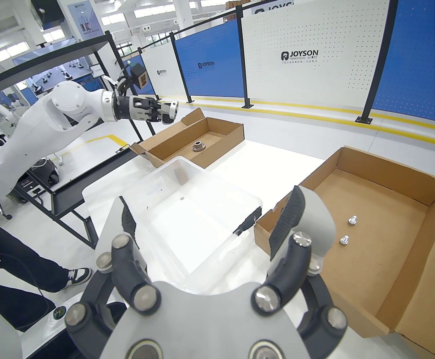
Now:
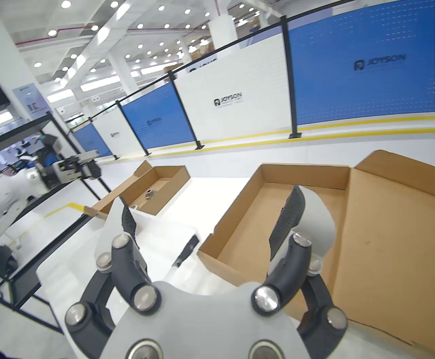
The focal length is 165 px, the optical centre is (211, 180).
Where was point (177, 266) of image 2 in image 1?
[237, 234]
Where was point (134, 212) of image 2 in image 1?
[188, 162]
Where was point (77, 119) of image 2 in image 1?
[124, 48]
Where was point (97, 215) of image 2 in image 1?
[142, 154]
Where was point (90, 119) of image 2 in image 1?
[140, 50]
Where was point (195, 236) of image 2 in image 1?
[260, 208]
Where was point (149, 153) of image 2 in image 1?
[191, 101]
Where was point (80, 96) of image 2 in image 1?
[131, 23]
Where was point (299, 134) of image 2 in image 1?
[370, 120]
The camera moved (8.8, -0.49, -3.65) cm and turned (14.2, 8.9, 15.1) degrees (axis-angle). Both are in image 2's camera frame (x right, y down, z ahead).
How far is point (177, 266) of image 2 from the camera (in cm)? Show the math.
In image 1: (237, 234)
Lens distortion: small
Corrected for the turn = (237, 234) rotated by (-14.2, -8.9, -15.1) degrees = (233, 276)
Disparity in x = 233 - 177 = 56 px
Pixels from centre = 233 - 211 = 22 px
Depth = (focal length × move right - pixels from centre × move ahead) / disparity = (165 × 8.8 - 22 × (-3.65)) / 56 = (1452 - (-80.3)) / 56 = 1532.3 / 56 = 27.4 cm
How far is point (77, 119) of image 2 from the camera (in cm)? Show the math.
In image 1: (124, 48)
Lens distortion: too large to triangulate
Depth by eye ≈ 421.1 cm
